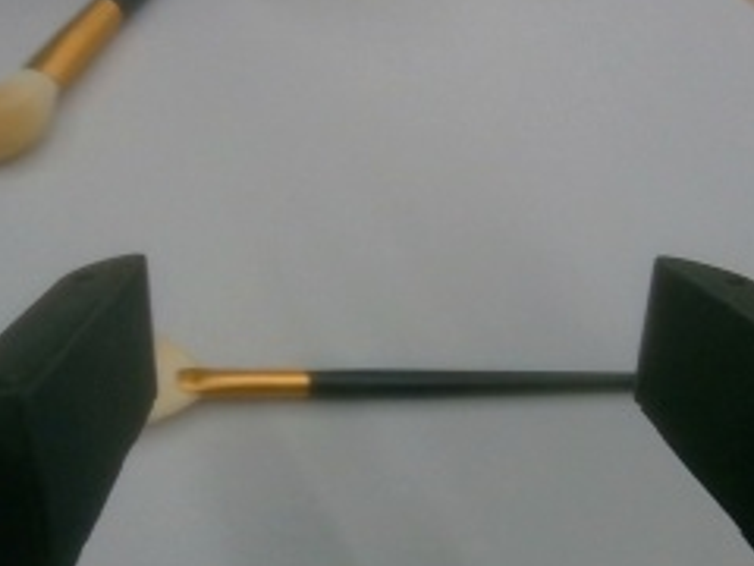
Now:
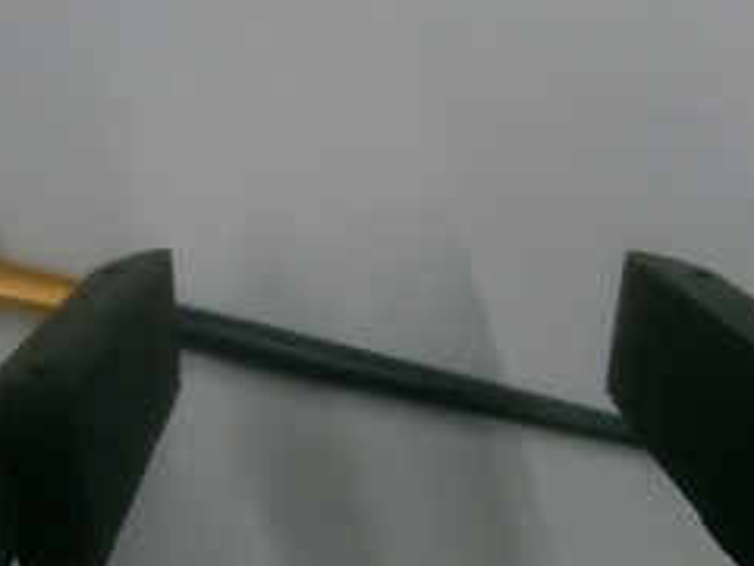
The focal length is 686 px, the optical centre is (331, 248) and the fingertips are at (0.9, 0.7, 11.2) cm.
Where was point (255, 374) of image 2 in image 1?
[348, 404]
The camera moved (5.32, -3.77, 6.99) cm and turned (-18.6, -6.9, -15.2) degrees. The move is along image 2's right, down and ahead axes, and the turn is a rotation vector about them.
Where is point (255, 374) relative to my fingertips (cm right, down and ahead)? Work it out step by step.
Match in image 1: (348, 404)
Lens distortion: small
Corrected for the turn = (348, 404) rotated by (18.6, 6.9, 15.2) degrees = (418, 191)
Parallax in y = 191 − 374 = -183 px
Pixels from centre = 191 − 248 = -57 px
Depth = (focal length × move down − pixels from centre × move ahead) ÷ parallax = (686 × (-3.77) − (-57) × 6.99) ÷ (-183) = (-2586.22 − (-398.43)) ÷ (-183) = -2187.79 ÷ (-183) = 12.0 cm
Right of the camera = (x − centre x) × depth ÷ focal length = (255 − 331) × 12.0 ÷ 686 = -1.3 cm
Down from the camera = (y − centre y) × depth ÷ focal length = (374 − 248) × 12.0 ÷ 686 = 2.2 cm
From the fingertips = (right, down, depth) − fingertips = (-1.3, 2.2, 12.0) − (0.9, 0.7, 11.2) = (-2.2, 1.5, 0.8) cm
If I closed now, would that point be between the fingertips? maybe
